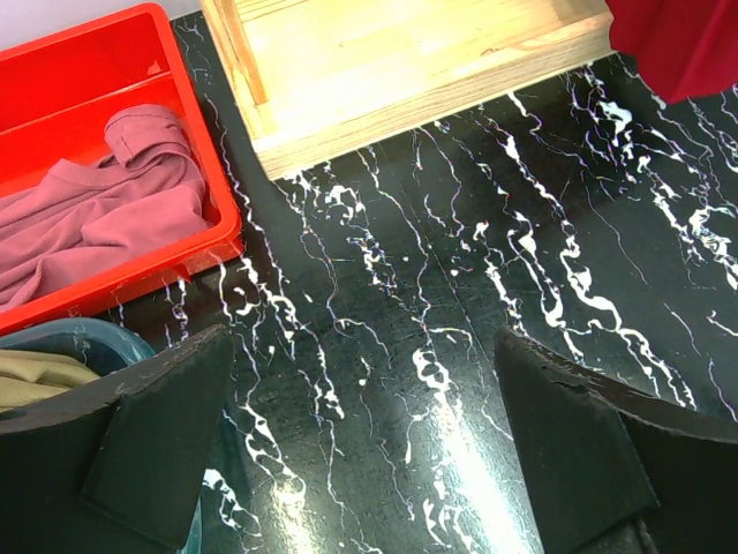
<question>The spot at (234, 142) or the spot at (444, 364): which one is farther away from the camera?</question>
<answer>the spot at (234, 142)</answer>
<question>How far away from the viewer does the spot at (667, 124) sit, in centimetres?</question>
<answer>48.0 cm</answer>
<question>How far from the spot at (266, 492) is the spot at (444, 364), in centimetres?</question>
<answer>19.0 cm</answer>
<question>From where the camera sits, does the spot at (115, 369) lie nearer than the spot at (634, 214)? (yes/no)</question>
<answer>yes</answer>
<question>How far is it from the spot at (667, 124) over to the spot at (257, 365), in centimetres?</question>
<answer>49.6 cm</answer>
